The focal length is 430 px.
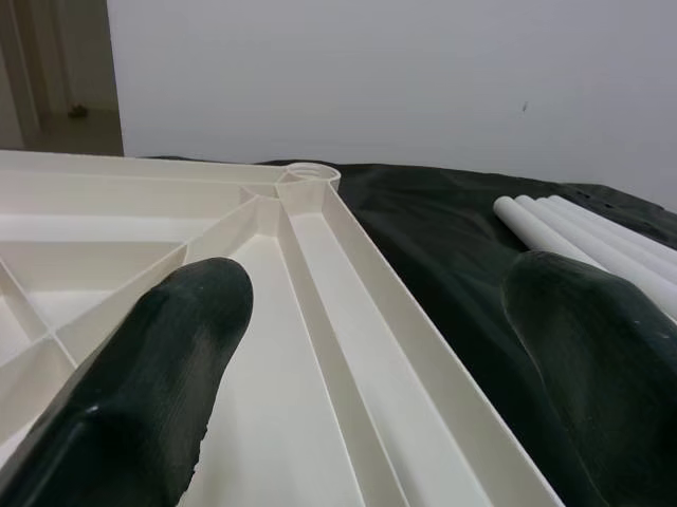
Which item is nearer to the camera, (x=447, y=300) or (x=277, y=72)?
(x=447, y=300)

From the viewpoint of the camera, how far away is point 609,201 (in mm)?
643

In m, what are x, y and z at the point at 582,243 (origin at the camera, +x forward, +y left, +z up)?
(0.410, -0.226, 0.008)

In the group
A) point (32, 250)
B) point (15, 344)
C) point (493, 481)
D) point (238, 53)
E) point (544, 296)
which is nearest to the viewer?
point (544, 296)

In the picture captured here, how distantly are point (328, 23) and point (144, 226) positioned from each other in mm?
325

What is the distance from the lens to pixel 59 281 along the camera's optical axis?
24.3 centimetres

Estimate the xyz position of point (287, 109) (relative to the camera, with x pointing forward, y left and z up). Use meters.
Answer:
(0.531, 0.072, 0.177)

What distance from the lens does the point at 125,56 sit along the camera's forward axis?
1.493 feet

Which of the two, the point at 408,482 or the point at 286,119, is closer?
the point at 408,482

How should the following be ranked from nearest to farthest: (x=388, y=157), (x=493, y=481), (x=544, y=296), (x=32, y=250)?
(x=544, y=296)
(x=493, y=481)
(x=32, y=250)
(x=388, y=157)

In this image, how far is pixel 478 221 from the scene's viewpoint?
466mm

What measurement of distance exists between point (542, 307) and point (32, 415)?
0.194 m

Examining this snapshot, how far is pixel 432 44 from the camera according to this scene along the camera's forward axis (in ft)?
1.794

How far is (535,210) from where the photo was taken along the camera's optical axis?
486 millimetres

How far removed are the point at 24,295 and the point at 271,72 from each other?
0.374 meters

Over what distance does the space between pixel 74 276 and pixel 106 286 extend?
19mm

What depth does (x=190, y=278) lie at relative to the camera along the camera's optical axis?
0.080 m

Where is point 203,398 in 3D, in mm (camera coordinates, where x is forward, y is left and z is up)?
(77, 26, -26)

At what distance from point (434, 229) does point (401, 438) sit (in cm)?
26.0

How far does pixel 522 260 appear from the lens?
9.5cm

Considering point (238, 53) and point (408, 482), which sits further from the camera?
point (238, 53)

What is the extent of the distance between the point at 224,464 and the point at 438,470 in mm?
84

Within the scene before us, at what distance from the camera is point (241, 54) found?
0.487 metres
